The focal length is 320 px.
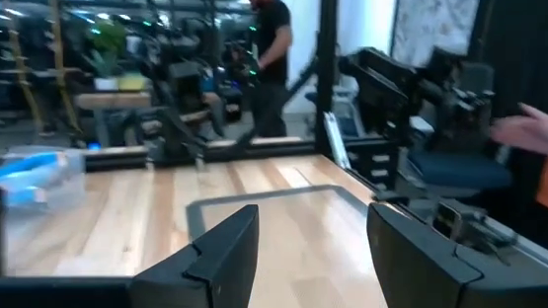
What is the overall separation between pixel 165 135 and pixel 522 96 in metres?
2.125

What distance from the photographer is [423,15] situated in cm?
256.3

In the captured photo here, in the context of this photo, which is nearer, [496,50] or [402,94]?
[402,94]

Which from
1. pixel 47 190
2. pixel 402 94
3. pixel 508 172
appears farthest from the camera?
pixel 508 172

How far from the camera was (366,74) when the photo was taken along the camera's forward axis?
0.971 metres

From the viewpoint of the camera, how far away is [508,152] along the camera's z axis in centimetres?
191.1

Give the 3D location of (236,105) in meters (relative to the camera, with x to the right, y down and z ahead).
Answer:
(-0.070, -0.092, 0.612)

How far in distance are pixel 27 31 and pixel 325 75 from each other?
454.7 cm

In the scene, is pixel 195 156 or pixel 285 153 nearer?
pixel 195 156

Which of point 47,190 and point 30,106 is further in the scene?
point 30,106

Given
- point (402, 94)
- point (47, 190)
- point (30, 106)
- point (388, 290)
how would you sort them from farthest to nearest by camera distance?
1. point (30, 106)
2. point (402, 94)
3. point (47, 190)
4. point (388, 290)

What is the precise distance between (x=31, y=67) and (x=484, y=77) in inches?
187.22

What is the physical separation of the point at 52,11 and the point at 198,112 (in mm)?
4415

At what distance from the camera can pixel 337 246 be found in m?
0.431

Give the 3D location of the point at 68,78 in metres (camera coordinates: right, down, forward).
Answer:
(-2.300, -0.845, 3.676)

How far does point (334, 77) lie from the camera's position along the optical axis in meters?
0.760

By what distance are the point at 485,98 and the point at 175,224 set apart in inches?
29.14

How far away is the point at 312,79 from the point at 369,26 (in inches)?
113.52

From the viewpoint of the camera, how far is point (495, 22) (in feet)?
6.486

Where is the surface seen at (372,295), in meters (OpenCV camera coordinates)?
(0.108, 0.155, 0.339)

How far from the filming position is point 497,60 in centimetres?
197.8

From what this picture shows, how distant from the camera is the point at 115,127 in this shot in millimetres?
2187

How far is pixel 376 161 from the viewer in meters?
0.861
